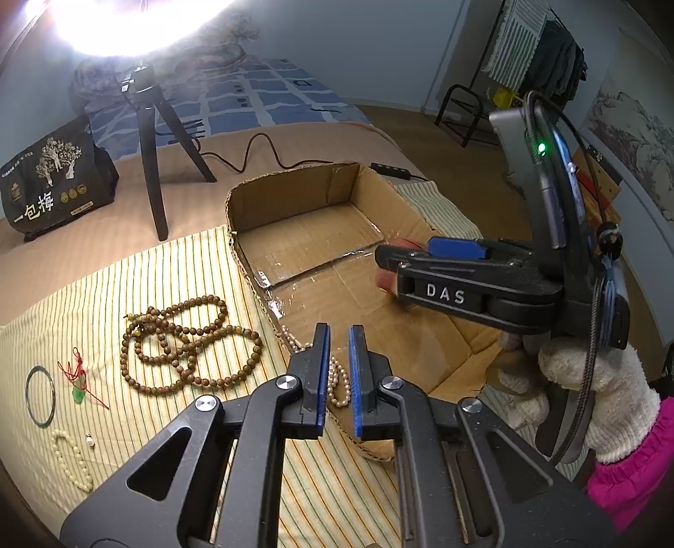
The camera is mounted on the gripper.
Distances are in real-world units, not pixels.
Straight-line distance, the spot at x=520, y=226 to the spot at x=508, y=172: 65 centimeters.
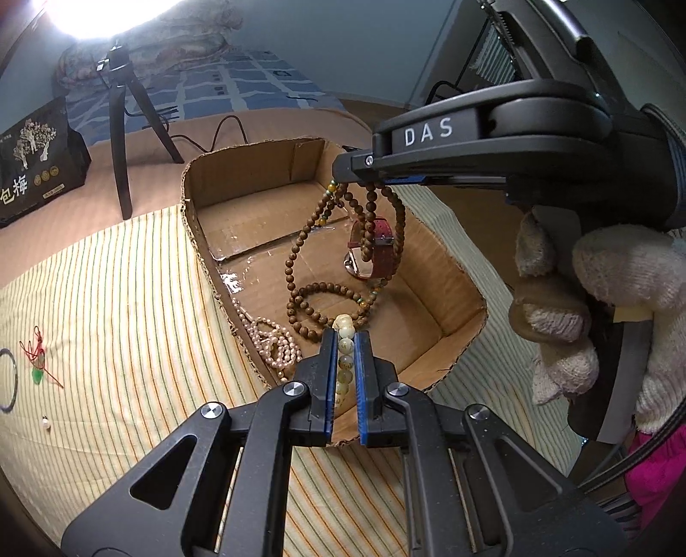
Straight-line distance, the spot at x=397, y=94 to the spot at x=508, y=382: 203 centimeters.
